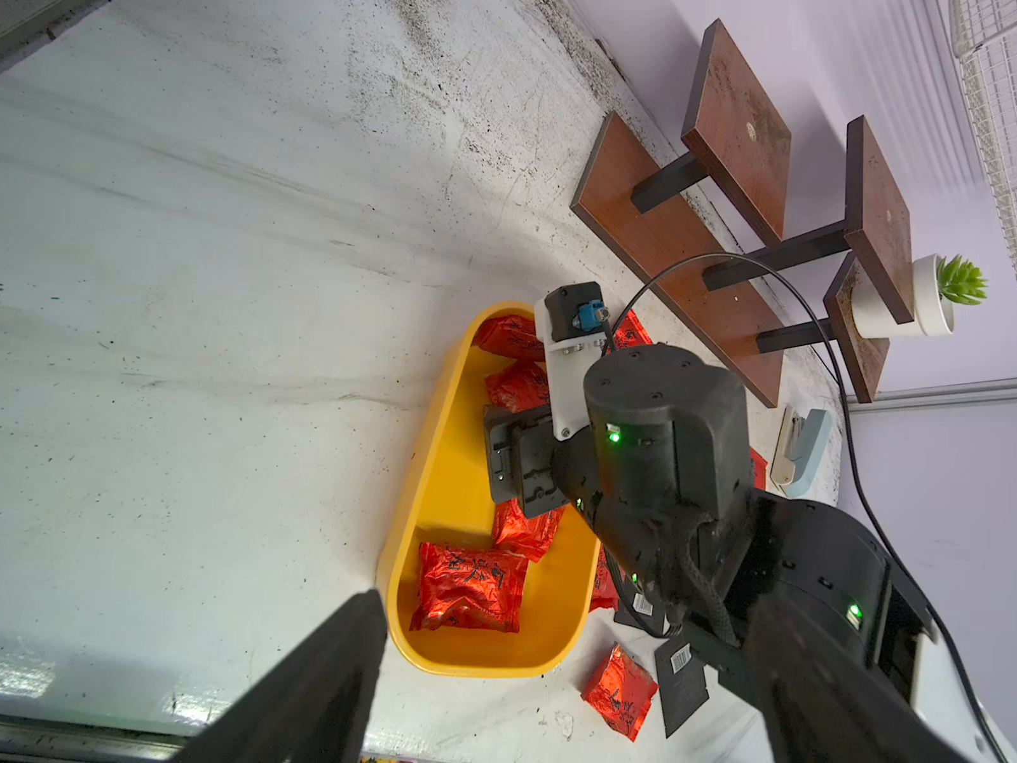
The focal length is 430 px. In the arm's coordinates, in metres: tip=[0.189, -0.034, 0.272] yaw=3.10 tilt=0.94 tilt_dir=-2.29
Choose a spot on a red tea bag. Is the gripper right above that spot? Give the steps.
Red tea bag: pixel (619, 690)
Spot straight below the gripper: (321, 524)
Gap right in the image: about 0.263 m
Gap up in the image: about -0.158 m
Image right, in the arm's axes = (cos(yaw), sin(yaw)) = (cos(3.10), sin(3.10)) = (-0.999, 0.042)
Image up, in the arm's axes = (-sin(yaw), cos(yaw)) = (-0.042, -0.999)
Move = gap right * image right + gap up * image up = 0.263 * (-0.999, 0.042) + (-0.158) * (-0.042, -0.999) = (-0.256, 0.169) m
Target = tip + move = (0.189, -0.034) + (-0.256, 0.169) = (-0.067, 0.135) m
Length of the move = sqrt((-0.256)^2 + 0.169^2) = 0.307 m
Lined up (within 0.02 m)? 0.307 >= 0.02, so no
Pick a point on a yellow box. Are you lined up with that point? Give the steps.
Yellow box: pixel (445, 507)
Spot straight below the gripper: (321, 524)
Gap right in the image: about 0.086 m
Gap up in the image: about 0.007 m
Image right, in the arm's axes = (cos(yaw), sin(yaw)) = (cos(3.10), sin(3.10)) = (-0.999, 0.042)
Image up, in the arm's axes = (-sin(yaw), cos(yaw)) = (-0.042, -0.999)
Move = gap right * image right + gap up * image up = 0.086 * (-0.999, 0.042) + 0.007 * (-0.042, -0.999) = (-0.086, -0.003) m
Target = tip + move = (0.189, -0.034) + (-0.086, -0.003) = (0.103, -0.037) m
Length of the move = sqrt((-0.086)^2 + (-0.003)^2) = 0.086 m
Lined up (within 0.02 m)? 0.086 >= 0.02, so no
